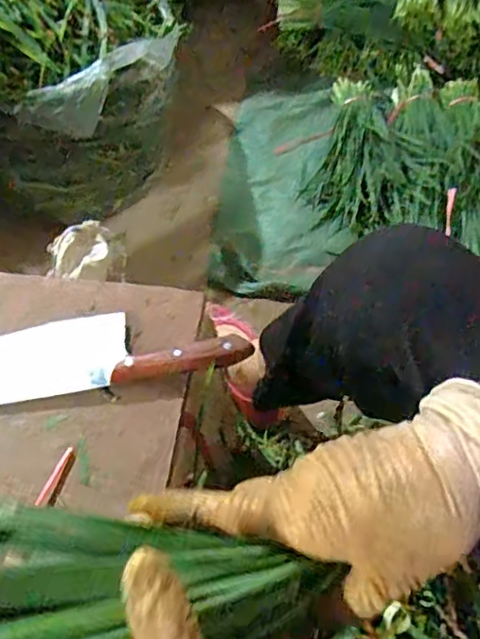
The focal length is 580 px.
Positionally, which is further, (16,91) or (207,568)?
(16,91)

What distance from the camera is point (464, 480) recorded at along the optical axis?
26.3 centimetres

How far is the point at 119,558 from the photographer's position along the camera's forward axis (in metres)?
0.254

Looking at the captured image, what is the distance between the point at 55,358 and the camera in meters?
0.513

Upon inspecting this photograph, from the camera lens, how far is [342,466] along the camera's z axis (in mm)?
286

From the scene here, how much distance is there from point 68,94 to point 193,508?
2.580ft

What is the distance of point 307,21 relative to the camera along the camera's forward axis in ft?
4.613

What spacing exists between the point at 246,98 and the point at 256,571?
4.261ft

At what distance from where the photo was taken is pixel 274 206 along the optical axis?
1.143m

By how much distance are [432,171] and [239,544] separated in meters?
0.941

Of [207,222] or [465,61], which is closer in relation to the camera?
[207,222]

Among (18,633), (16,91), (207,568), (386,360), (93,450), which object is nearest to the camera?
(18,633)

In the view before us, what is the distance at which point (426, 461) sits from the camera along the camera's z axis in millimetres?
270

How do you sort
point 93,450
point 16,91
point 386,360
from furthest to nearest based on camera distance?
1. point 16,91
2. point 386,360
3. point 93,450

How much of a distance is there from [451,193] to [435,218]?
5.2 cm

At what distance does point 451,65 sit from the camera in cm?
137.6

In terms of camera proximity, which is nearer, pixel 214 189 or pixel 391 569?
pixel 391 569

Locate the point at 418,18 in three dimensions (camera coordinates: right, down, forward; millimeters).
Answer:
(420, -708, 1313)

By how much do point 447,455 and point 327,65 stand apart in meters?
1.347

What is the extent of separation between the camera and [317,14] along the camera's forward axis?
4.638 ft

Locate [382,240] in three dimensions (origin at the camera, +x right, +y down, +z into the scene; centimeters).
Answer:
(12.0, -6.7, 48.6)

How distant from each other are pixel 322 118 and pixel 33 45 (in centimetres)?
65.7

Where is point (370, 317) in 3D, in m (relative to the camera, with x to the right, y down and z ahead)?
(0.118, -0.003, 0.523)
